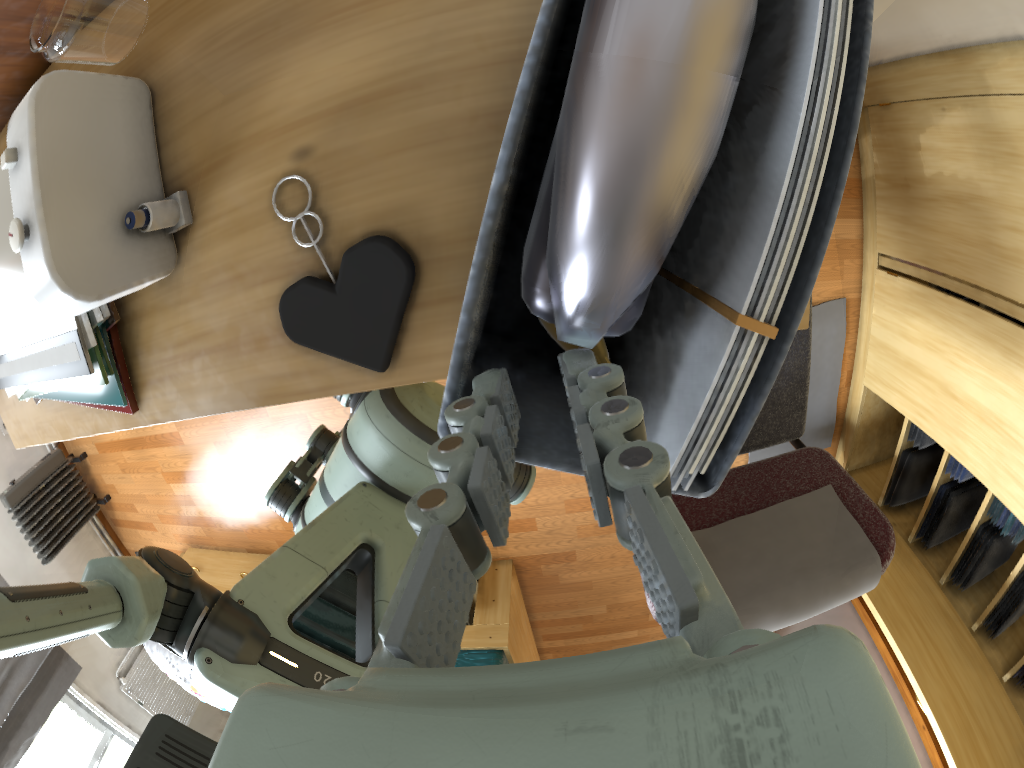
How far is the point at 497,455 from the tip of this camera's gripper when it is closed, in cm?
3.1

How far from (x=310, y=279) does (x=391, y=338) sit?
75 mm

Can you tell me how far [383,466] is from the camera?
26.27 inches

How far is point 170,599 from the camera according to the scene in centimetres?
31.8

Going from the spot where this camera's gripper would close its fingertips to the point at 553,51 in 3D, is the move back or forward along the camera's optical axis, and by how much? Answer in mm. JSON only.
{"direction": "forward", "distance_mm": 27}

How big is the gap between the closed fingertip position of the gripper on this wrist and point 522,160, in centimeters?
13.1

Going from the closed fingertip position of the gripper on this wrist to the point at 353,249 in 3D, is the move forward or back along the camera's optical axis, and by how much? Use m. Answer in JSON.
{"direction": "forward", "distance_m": 0.117}

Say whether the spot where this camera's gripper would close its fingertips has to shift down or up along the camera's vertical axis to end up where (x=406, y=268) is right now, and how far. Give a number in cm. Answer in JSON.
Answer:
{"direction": "up", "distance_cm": 8.5}

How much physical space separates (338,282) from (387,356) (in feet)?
0.211

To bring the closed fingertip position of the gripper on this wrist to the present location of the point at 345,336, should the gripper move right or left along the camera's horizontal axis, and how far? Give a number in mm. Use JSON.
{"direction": "left", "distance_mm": 130}

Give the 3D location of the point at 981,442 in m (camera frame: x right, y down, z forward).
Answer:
(1.154, 0.144, 0.578)

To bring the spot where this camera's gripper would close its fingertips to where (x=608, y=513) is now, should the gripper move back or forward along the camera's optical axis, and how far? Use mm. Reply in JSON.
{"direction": "back", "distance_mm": 48}

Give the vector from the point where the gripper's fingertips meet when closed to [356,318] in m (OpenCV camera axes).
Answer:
(-0.120, -0.055, 0.137)

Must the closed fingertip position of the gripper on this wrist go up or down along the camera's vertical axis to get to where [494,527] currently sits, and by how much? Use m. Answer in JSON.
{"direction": "down", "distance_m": 0.028}

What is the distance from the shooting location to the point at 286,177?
0.814 feet

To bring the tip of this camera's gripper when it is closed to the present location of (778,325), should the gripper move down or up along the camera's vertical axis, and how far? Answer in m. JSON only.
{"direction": "up", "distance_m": 0.033}

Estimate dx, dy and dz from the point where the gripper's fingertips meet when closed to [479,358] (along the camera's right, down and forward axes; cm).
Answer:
(-2.9, -2.4, 10.1)

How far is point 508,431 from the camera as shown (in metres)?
0.148

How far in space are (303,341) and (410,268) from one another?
10.2cm

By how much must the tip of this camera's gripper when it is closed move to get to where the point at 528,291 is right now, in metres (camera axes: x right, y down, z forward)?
(-0.004, -0.043, 0.006)
